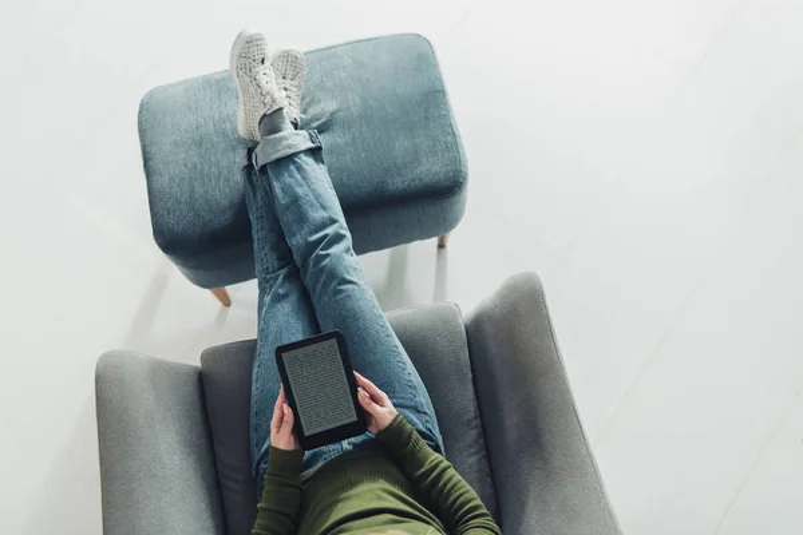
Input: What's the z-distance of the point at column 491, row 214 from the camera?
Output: ~8.1 ft
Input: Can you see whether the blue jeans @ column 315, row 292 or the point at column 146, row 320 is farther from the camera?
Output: the point at column 146, row 320
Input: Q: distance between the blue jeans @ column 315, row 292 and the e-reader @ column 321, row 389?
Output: ~0.7 ft
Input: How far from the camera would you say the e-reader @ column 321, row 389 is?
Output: ~5.7 ft
